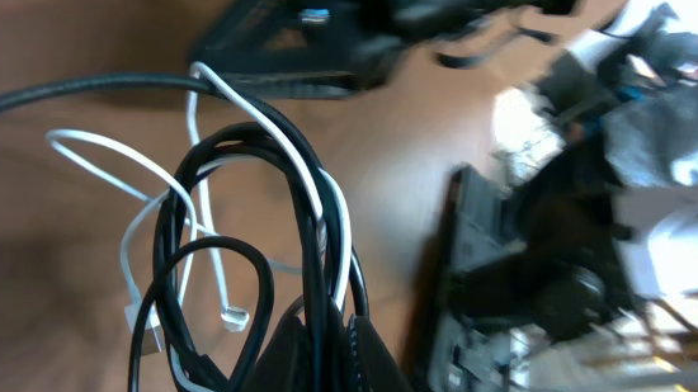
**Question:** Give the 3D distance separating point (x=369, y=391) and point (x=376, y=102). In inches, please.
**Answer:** 18.4 in

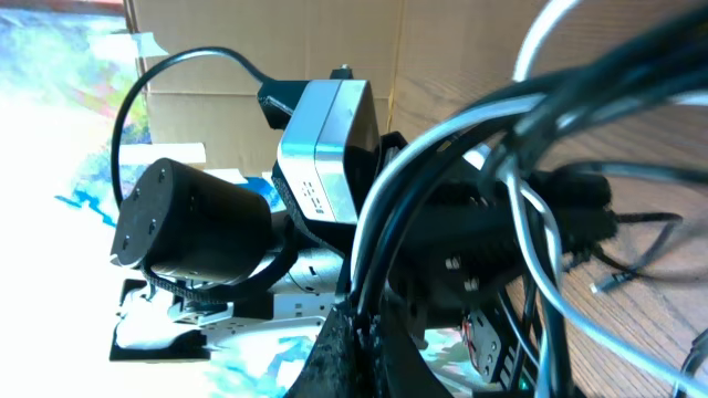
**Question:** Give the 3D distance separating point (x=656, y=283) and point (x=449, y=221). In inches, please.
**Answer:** 7.4 in

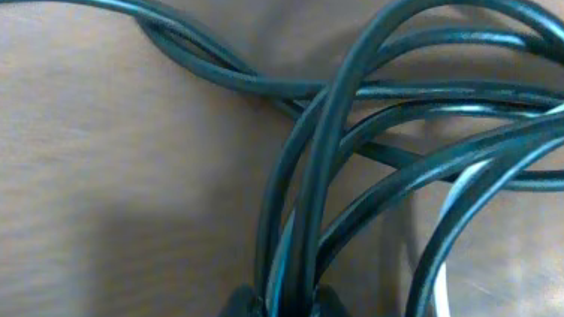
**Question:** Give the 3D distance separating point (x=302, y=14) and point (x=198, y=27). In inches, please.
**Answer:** 1.1 in

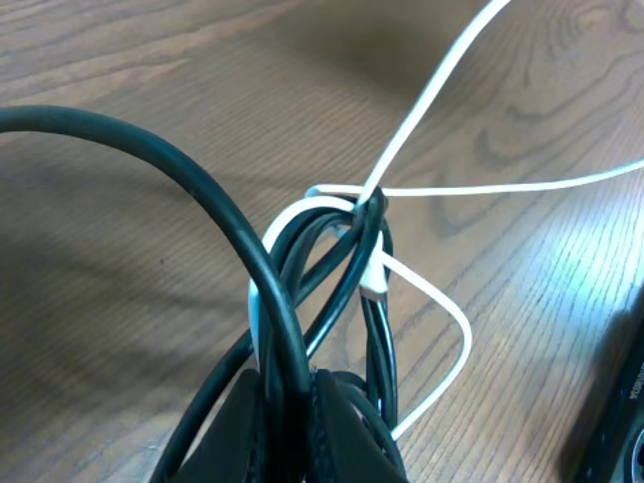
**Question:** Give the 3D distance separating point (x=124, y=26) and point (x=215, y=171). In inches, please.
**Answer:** 5.0 in

